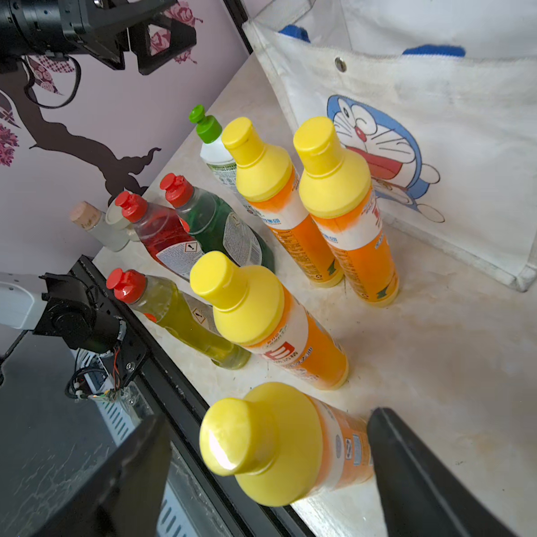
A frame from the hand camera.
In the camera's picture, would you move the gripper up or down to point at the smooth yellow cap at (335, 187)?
Up.
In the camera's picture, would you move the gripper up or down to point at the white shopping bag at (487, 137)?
Up.
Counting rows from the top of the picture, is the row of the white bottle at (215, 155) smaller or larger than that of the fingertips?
Smaller.
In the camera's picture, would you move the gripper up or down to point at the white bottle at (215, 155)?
Up.
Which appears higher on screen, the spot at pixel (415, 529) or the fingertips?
The fingertips.
